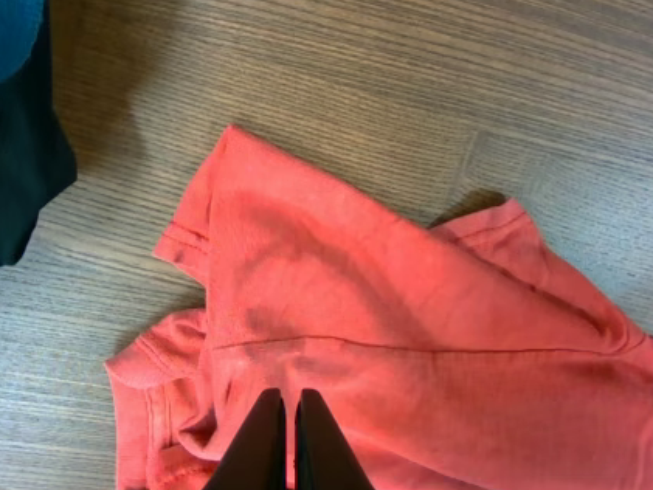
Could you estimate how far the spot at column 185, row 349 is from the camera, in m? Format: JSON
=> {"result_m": 0.216}
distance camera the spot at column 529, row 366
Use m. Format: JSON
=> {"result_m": 0.249}
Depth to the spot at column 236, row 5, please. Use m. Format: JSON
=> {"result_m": 0.188}
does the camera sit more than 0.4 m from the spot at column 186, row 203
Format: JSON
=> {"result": false}
